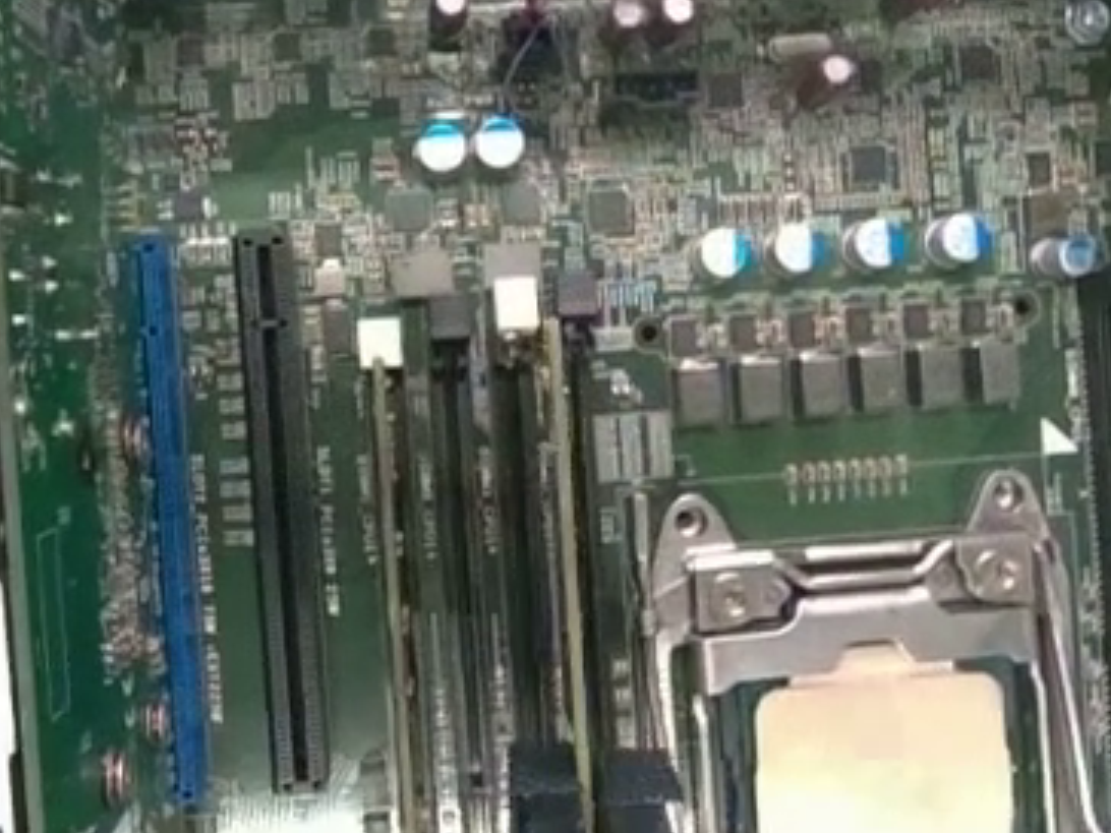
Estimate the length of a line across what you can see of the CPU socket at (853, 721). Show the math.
Physical size ≈ 7.1 cm
Endpoints: (663, 734), (1077, 706)
Size in pixels = √((1077 - 663)² + (734 - 706)²) = 415 px
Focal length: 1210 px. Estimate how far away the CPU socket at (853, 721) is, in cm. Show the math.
Depth = focal length × physical size / size in pixels = 1210 × 7.1 / 415 = 20.7 cm
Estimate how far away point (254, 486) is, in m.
0.20
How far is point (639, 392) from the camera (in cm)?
20.6
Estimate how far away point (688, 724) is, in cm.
20.3
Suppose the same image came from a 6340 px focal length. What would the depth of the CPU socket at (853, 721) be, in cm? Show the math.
Depth = focal length × physical size / size in pixels = 6340 × 7.1 / 415 = 108.5 cm
